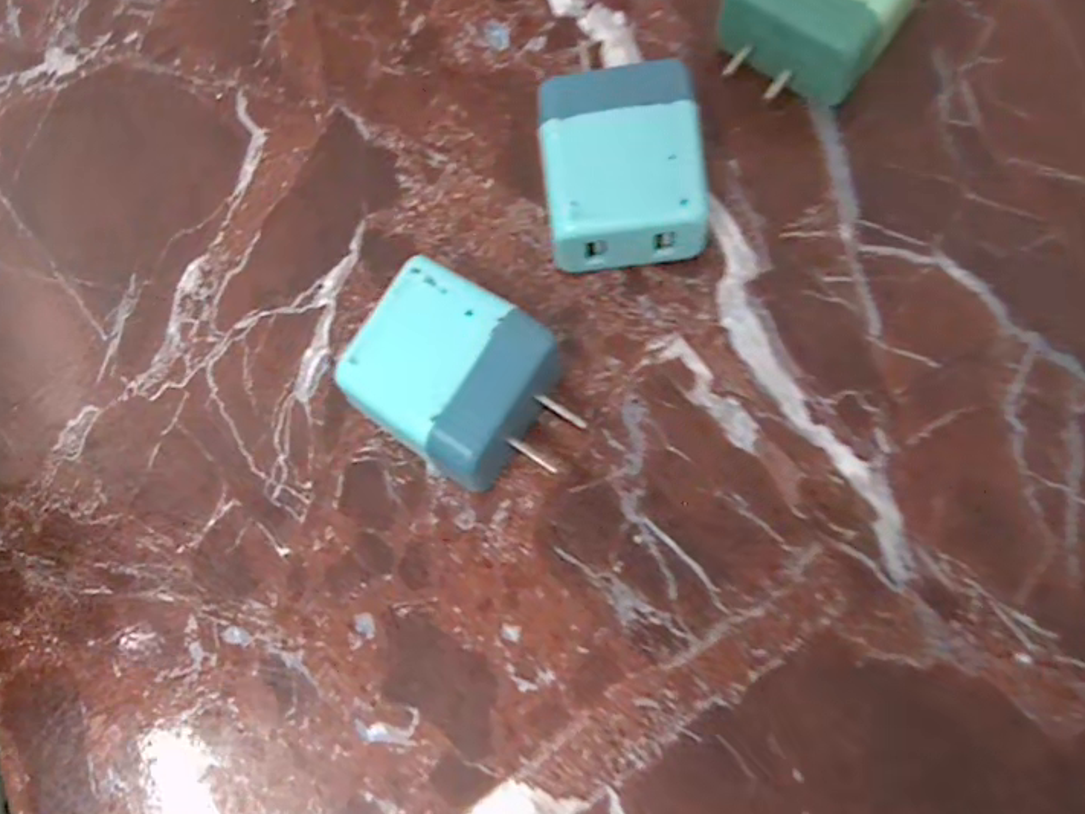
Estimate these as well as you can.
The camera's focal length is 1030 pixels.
<question>Getting the blue box @ column 620, row 136 to the teal-blue plug @ column 447, row 365 means moving it which way on screen, right or left?</question>
<answer>left</answer>
<question>Is the blue box @ column 620, row 136 down or up from the teal-blue plug @ column 447, row 365, going by the image?</question>
<answer>up</answer>
<question>Does the width of the blue box @ column 620, row 136 fall short of 3 cm? Write 1 for yes and 0 for no.</question>
<answer>0</answer>
